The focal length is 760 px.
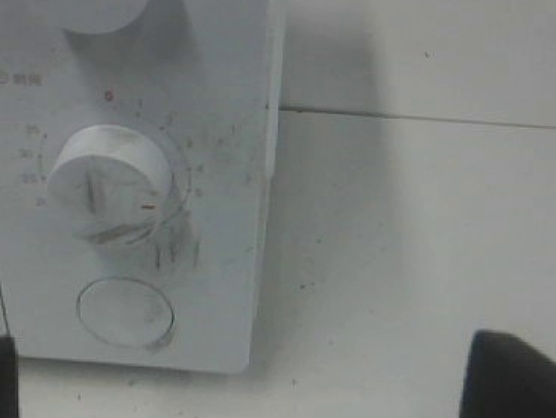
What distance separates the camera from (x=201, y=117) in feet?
0.761

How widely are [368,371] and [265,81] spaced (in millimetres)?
154

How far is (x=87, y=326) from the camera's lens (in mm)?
286

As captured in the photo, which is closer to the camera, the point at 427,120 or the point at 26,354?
the point at 26,354

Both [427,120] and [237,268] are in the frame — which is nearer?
[237,268]

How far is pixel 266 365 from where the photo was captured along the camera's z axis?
0.327m

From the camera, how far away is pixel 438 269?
0.391 m

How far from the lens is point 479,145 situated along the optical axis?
50.0cm

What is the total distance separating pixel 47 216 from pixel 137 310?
0.163ft

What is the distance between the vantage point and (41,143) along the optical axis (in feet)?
0.787

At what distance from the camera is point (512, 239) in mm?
417

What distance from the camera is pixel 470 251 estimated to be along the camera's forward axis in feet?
1.331

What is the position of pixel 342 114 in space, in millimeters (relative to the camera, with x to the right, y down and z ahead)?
(44, -65, 521)

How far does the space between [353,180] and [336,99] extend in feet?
0.337

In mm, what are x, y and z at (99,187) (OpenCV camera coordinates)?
(-54, -6, 229)

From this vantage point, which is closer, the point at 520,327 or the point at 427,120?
the point at 520,327

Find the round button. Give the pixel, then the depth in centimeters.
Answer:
(123,307), 27.9 centimeters

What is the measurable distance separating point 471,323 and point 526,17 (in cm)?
42.2
